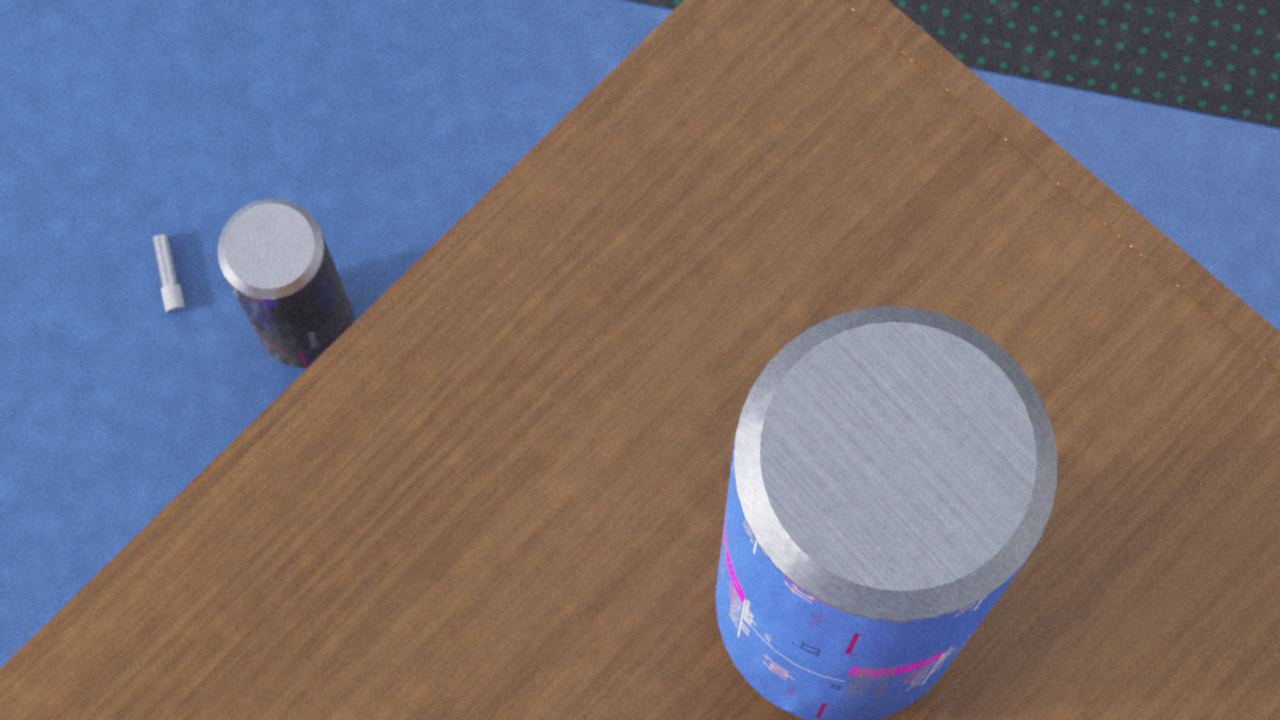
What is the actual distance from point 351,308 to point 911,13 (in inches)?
47.40

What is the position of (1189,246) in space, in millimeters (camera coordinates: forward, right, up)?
(1346, 305, 63)

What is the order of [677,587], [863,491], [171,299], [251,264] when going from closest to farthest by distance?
[863,491]
[677,587]
[251,264]
[171,299]

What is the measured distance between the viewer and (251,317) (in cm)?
125.5

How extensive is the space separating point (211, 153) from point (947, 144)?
875 millimetres

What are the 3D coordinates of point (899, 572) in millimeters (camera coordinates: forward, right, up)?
(387, 42, -34)

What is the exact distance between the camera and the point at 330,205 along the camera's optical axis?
1356mm

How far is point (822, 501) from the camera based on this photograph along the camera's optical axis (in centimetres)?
39.1

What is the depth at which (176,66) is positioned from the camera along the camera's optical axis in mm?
1380

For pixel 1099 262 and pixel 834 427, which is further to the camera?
pixel 1099 262

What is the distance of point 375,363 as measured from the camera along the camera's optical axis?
537mm

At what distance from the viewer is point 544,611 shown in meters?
0.52

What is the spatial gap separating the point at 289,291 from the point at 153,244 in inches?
6.68

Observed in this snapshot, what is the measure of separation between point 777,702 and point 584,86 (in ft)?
2.95

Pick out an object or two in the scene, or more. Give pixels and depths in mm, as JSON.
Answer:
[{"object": "can", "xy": [877, 509], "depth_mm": 390}]

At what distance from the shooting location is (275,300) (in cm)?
120.8

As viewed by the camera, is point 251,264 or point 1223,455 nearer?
point 1223,455

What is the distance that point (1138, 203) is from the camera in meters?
1.35
